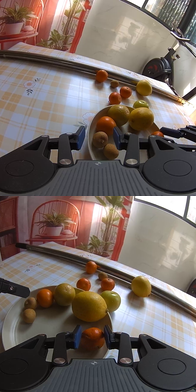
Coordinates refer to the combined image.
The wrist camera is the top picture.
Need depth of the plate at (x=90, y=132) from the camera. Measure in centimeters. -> 18.7cm.
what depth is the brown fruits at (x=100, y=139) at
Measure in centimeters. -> 17.8cm.
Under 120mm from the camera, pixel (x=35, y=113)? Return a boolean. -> False
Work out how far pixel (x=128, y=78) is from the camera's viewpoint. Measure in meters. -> 0.402m.
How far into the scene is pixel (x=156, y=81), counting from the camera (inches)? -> 24.1in.
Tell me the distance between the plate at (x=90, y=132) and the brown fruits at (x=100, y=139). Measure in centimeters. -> 2.1cm.
